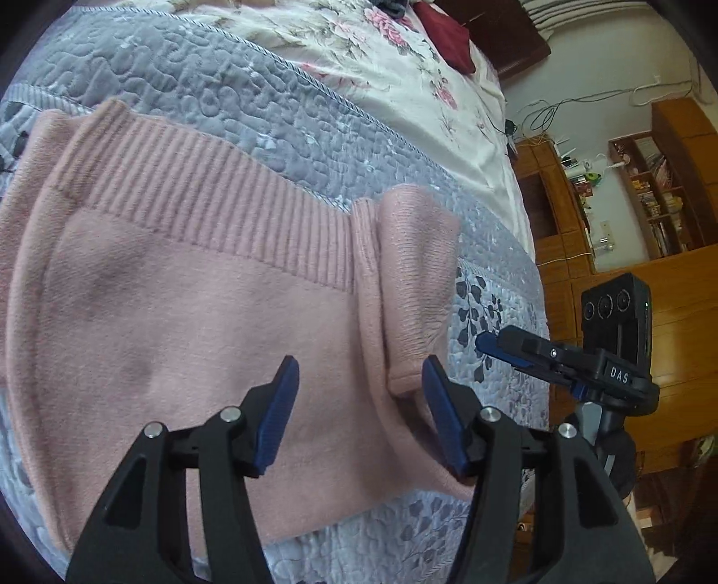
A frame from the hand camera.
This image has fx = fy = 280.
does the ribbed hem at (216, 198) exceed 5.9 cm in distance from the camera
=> Yep.
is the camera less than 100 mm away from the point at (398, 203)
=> Nope.
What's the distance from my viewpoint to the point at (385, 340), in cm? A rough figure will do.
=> 18
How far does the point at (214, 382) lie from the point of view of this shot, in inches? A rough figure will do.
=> 5
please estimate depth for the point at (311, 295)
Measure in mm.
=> 185
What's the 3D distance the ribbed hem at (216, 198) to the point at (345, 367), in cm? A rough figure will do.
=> 14
